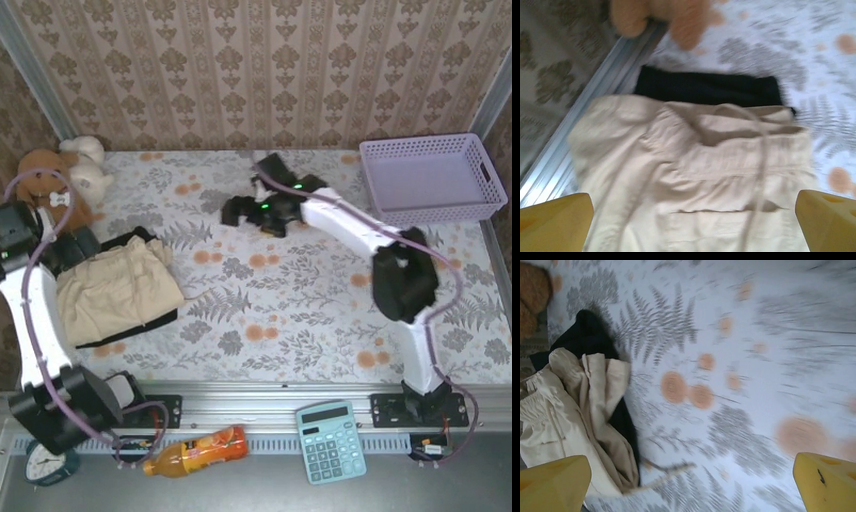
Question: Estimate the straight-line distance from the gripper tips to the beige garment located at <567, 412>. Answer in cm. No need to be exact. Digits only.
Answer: 22

